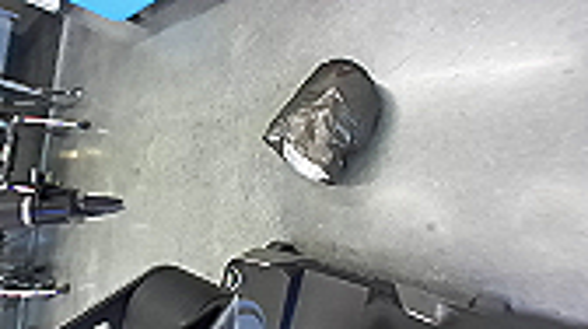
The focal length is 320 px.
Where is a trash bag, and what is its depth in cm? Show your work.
Location: (320, 127)
Opposite edges: (297, 95), (361, 143)
Span in the image = sqrt((361 - 297)**2 + (143 - 95)**2) = 80 px
Actual span ~ 22.8 cm
Depth = focal length * actual span / span in the image = 320 * 22.8 / 80 = 91.2 cm
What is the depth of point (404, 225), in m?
0.864
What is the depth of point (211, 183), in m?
1.375
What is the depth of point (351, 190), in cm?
97.0
